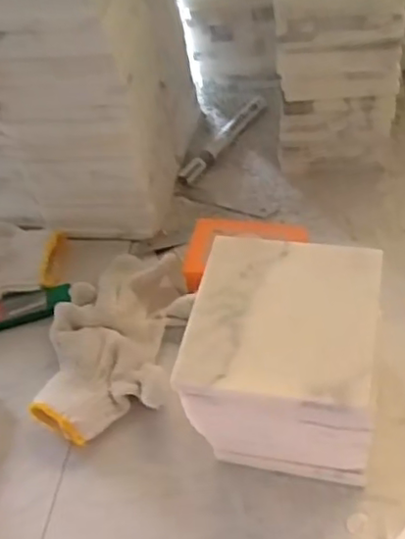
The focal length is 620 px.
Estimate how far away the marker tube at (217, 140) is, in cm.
64.0
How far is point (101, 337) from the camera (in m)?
0.460
